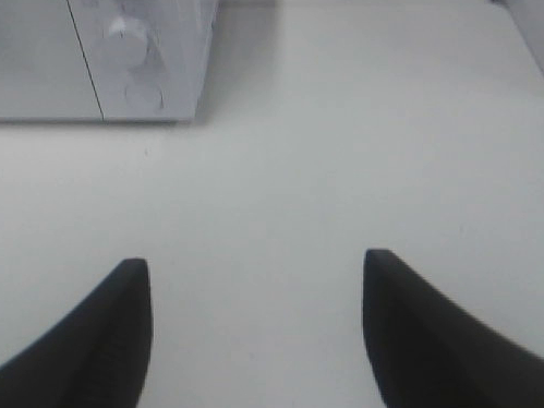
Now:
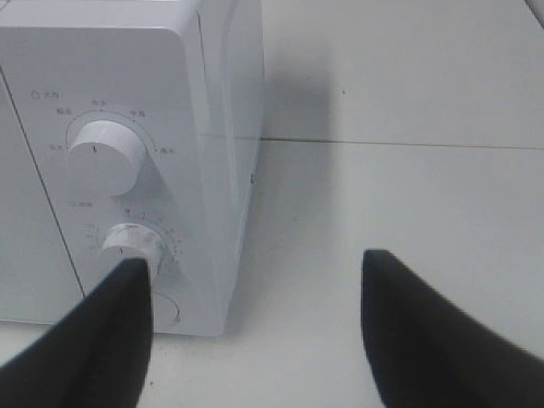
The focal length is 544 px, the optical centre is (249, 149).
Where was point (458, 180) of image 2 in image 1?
[374, 24]
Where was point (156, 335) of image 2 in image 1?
[147, 125]
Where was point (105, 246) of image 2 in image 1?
[108, 35]
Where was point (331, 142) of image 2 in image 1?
[277, 3]
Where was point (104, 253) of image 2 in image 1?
[108, 40]
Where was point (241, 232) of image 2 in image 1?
[206, 55]
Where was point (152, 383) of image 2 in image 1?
[146, 151]
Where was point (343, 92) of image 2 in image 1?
out of view
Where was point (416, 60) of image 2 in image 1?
out of view
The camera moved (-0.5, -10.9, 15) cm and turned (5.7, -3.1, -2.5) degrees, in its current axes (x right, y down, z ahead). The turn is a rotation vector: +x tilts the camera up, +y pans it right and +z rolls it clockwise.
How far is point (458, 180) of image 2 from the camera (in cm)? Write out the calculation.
In image 1: (374, 24)
Lens distortion: small
Without the rotation = (374, 24) rotated by (-5.7, 3.1, 2.5) degrees = (407, 85)
Parallax in y = 85 - 180 = -95 px
Pixels from centre = 85 - 149 = -64 px
Depth = (focal length × move down - pixels from centre × move ahead) / parallax = (544 × (-10.9) - (-64) × 15) / (-95) = (-5929.6 - (-960)) / (-95) = -4969.6 / (-95) = 52.3 cm
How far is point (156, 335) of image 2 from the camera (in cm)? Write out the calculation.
In image 1: (147, 125)
Lens distortion: small
Without the rotation = (147, 125) rotated by (-5.7, 3.1, 2.5) degrees = (177, 175)
Parallax in y = 175 - 335 = -160 px
Pixels from centre = 175 - 149 = 26 px
Depth = (focal length × move down - pixels from centre × move ahead) / parallax = (544 × (-10.9) - 26 × 15) / (-160) = (-5929.6 - 390) / (-160) = -6319.6 / (-160) = 39.5 cm
